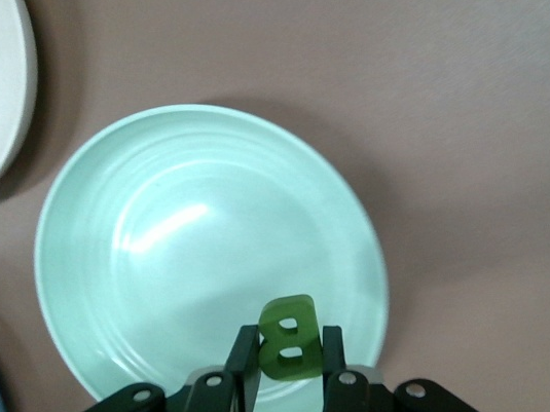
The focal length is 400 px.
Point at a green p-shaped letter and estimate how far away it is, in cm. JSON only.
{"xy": [290, 350], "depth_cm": 15.4}
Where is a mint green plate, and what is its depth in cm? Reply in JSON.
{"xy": [192, 215], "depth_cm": 22.9}
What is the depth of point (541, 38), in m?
0.192
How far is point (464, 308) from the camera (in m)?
0.221
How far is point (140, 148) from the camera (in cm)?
21.9
